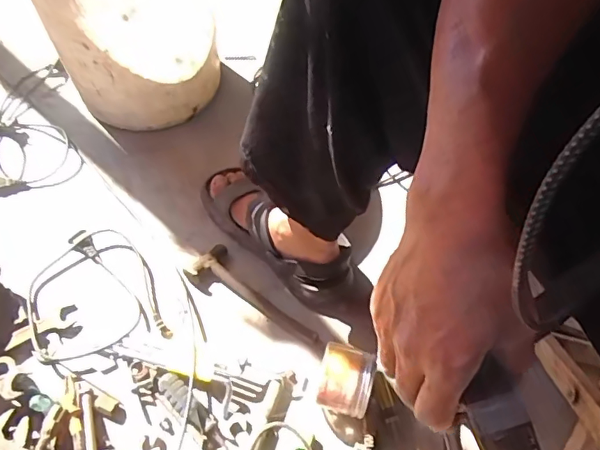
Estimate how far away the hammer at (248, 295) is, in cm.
74.1
